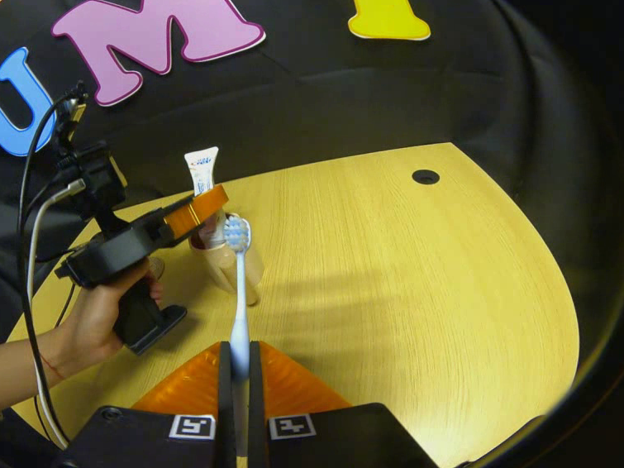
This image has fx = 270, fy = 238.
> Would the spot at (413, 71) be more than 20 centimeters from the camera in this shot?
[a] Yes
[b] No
a
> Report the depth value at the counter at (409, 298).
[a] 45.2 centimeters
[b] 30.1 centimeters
b
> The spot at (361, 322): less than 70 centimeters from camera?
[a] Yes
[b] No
a
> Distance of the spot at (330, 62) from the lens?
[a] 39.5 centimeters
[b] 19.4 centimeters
a
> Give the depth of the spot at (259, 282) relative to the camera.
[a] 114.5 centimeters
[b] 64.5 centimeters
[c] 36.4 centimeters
c
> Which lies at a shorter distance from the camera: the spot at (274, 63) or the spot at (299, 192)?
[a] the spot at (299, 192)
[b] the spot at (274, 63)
b
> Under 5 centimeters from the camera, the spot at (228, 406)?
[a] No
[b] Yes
a
